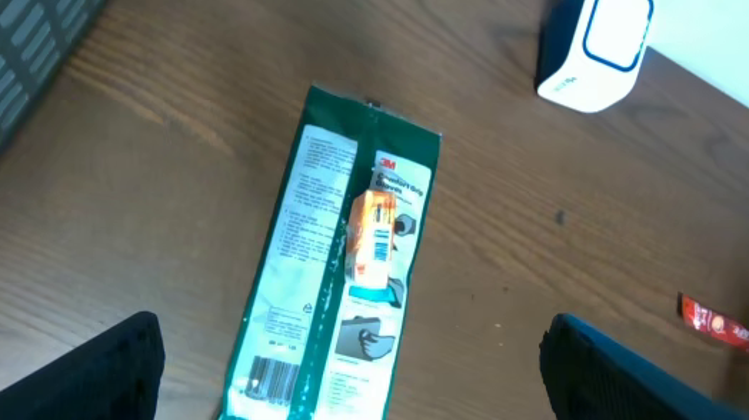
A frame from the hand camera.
Input: Are my finger tips less than 0.1 metres off from the barcode at 270,383? Write 1 for yes and 0 for no.
Output: 0
